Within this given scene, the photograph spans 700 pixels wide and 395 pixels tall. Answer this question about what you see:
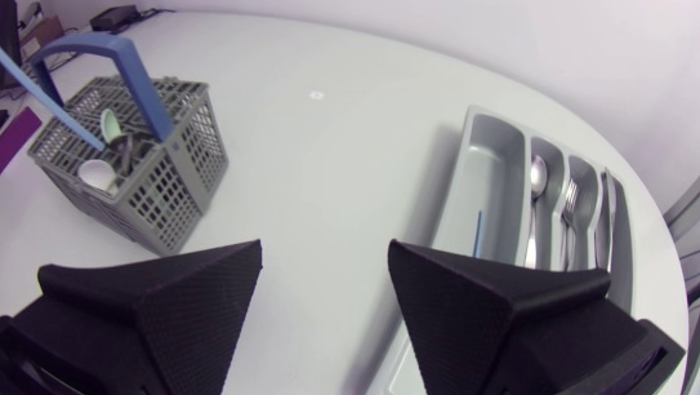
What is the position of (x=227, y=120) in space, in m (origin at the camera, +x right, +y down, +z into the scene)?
(-0.175, -0.108, 0.384)

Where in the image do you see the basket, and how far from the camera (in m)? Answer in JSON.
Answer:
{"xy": [148, 180], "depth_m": 0.192}

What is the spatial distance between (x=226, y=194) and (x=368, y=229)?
6.43 inches

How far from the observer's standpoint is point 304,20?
23.91 inches

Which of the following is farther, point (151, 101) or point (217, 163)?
point (217, 163)

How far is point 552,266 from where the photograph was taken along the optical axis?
10.09 inches

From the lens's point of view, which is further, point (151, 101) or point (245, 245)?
point (151, 101)

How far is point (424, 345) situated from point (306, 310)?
0.612 feet

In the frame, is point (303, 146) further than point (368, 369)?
Yes

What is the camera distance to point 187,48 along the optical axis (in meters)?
0.52

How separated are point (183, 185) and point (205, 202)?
46 millimetres

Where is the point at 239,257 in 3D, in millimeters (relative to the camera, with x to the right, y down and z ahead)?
(-35, 20, 89)

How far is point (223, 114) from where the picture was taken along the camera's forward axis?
1.286ft

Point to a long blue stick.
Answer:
[23, 76]

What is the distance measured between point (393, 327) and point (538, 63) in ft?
1.88

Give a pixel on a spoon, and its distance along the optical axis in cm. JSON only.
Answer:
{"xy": [535, 185], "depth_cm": 32.8}

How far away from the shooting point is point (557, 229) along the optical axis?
0.931ft

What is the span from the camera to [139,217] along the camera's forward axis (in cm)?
19.4

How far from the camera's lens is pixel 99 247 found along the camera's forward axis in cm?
25.3

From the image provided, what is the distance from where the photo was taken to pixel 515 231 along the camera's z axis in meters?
0.26
